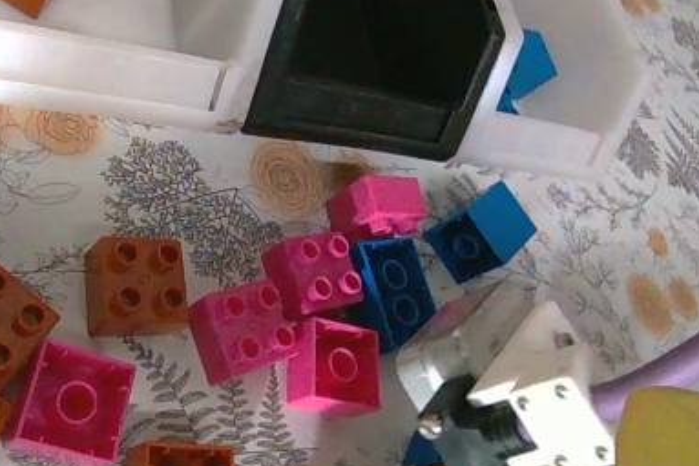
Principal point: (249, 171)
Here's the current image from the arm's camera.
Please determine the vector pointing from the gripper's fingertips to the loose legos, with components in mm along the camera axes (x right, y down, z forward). (3, 21, 177)
